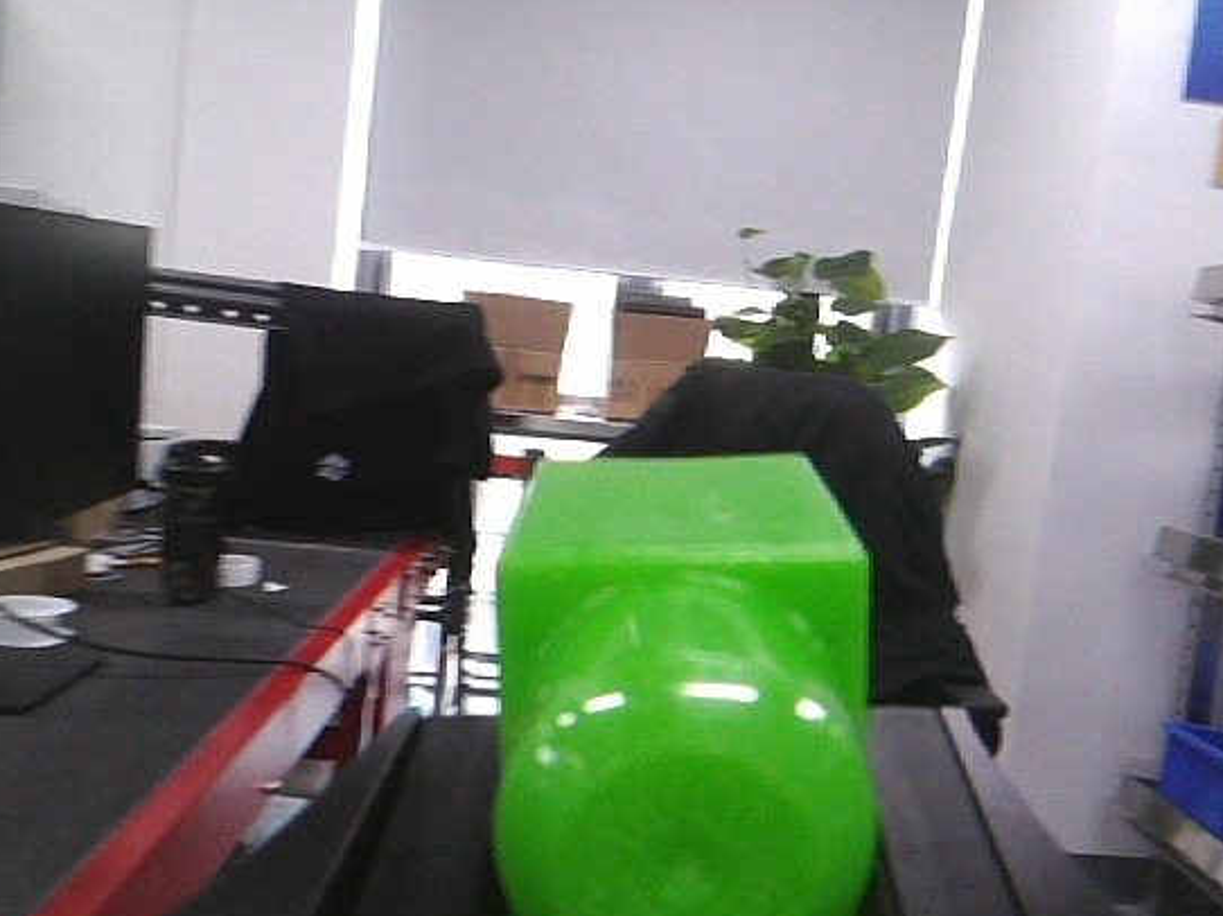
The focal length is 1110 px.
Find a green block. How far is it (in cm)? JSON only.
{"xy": [689, 585], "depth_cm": 9.3}
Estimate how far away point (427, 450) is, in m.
1.837
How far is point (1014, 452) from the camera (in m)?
2.437
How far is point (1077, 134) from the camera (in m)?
2.275
